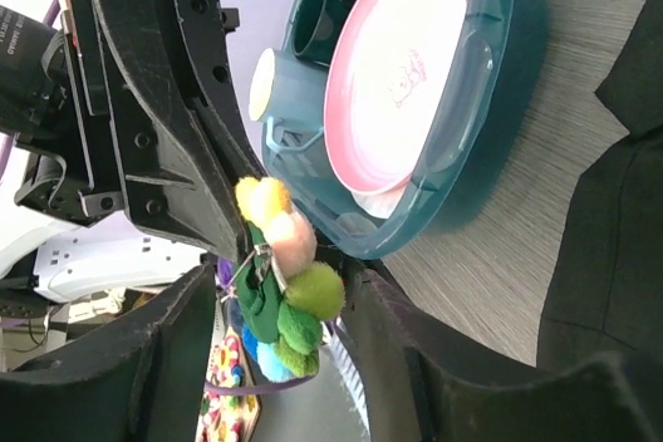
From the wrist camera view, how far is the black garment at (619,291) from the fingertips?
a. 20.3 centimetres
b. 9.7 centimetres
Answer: a.
